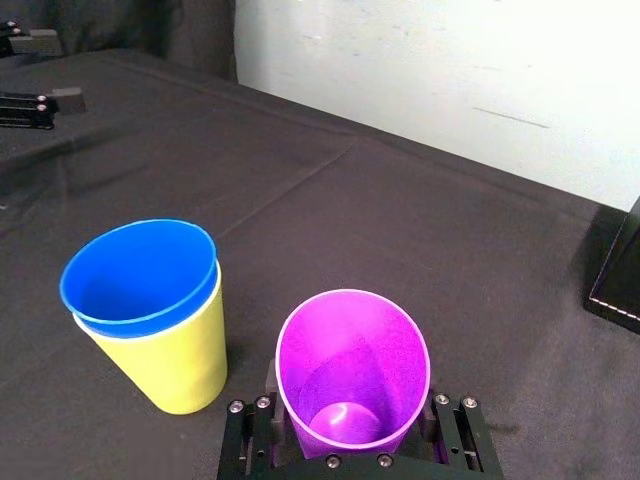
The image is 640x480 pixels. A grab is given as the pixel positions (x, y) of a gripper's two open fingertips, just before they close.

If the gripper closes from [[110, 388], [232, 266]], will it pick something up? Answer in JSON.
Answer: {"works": true}

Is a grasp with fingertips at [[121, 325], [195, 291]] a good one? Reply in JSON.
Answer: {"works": false, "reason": "too_narrow"}

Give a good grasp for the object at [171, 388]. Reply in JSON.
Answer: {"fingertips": [[61, 347], [241, 274]]}

